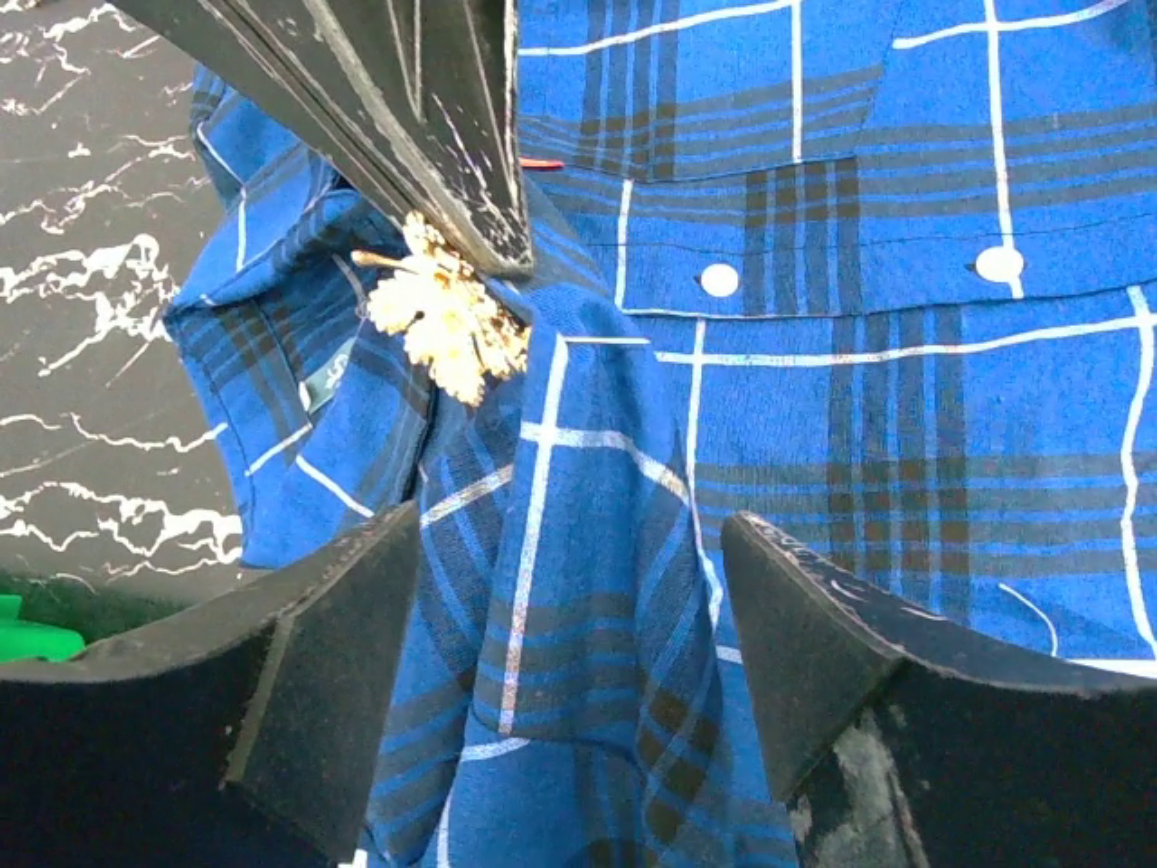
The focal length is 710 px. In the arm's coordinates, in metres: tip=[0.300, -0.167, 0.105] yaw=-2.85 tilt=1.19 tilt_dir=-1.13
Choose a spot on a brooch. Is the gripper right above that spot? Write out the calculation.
Brooch: at (443, 320)
Spot straight below the gripper: (572, 532)
Offset right in the image ≈ -0.017 m
Offset up in the image ≈ 0.037 m
Image right, in the arm's axes = (cos(yaw), sin(yaw)) = (cos(-2.85), sin(-2.85)) = (-0.958, -0.287)
Image up, in the arm's axes = (-sin(yaw), cos(yaw)) = (0.287, -0.958)
Move = offset right * image right + offset up * image up = -0.017 * (-0.958, -0.287) + 0.037 * (0.287, -0.958) = (0.027, -0.031) m
Goal = tip + move = (0.300, -0.167) + (0.027, -0.031) = (0.327, -0.198) m
Length of the move = sqrt(0.027^2 + (-0.031)^2) = 0.041 m
Lined up (within 0.02 m)? 0.041 >= 0.02, so no
